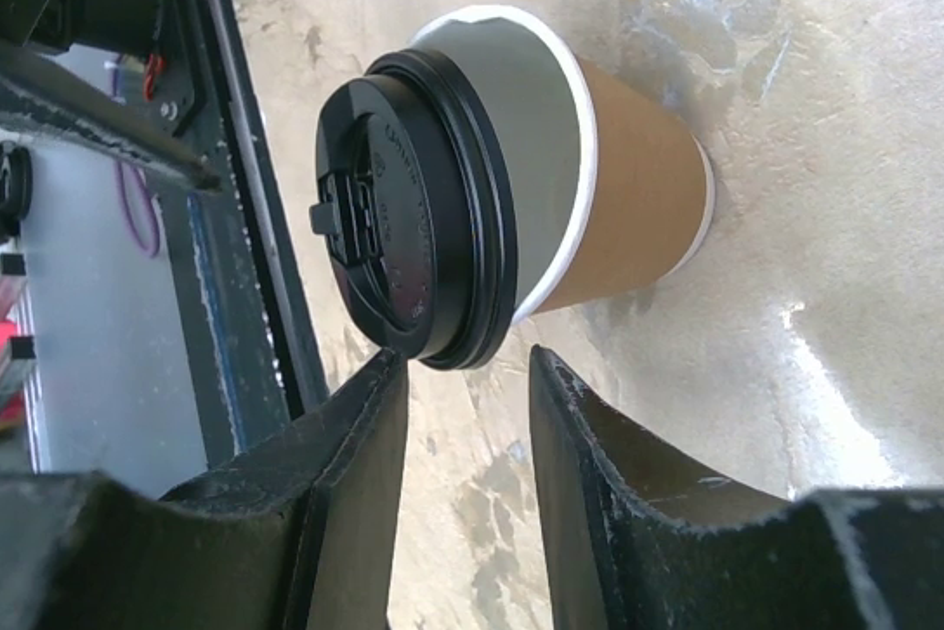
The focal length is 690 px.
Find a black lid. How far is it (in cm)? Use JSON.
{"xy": [413, 216], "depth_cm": 16.8}
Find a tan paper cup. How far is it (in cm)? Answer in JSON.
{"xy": [609, 177], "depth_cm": 16.3}
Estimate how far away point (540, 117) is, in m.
0.157
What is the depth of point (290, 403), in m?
0.412
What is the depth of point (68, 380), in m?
0.705
